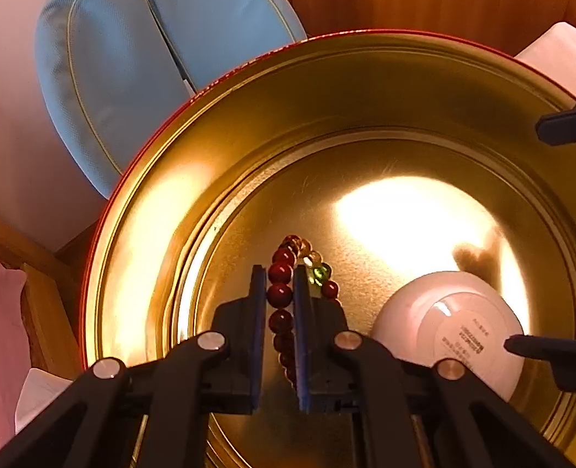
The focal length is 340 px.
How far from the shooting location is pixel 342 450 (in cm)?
14.4

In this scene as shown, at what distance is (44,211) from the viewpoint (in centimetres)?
83.3

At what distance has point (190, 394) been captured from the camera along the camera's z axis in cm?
6.3

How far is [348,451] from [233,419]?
0.200 feet

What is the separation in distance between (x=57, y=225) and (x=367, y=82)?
1080mm

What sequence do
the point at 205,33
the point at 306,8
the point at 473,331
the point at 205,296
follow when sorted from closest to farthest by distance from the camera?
1. the point at 473,331
2. the point at 205,296
3. the point at 205,33
4. the point at 306,8

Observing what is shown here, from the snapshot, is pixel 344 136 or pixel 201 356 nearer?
pixel 201 356

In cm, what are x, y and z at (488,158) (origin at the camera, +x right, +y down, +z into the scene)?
(14.4, -5.0, 20.4)

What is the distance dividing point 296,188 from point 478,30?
21.28 inches

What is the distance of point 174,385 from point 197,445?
0.048ft

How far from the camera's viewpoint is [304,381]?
7.6 cm

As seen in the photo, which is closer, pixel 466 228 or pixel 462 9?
pixel 466 228

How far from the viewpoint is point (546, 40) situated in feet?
0.894

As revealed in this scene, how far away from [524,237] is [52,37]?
0.532 m

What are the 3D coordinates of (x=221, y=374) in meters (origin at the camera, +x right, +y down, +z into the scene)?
(-0.016, 0.034, 0.075)

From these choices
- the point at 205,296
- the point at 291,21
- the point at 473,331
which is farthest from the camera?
the point at 291,21

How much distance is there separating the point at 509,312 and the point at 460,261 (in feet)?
0.163

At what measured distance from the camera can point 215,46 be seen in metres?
0.458

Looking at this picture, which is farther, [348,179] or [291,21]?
[291,21]

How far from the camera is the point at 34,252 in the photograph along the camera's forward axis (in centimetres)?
81.6

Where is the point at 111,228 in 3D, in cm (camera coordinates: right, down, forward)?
(-7.2, -0.1, 12.5)

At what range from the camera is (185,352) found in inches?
3.00

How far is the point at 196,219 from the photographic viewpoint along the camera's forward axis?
19.1 centimetres
